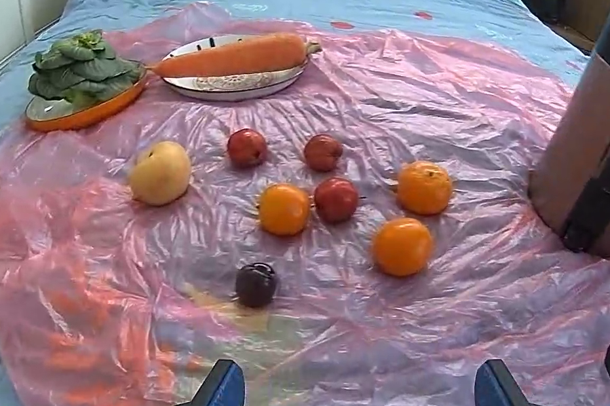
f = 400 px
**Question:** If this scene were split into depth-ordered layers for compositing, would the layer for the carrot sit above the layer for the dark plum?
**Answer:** no

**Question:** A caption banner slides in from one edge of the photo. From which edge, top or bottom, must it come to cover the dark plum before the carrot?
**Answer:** bottom

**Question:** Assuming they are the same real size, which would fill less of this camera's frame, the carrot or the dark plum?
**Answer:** the carrot

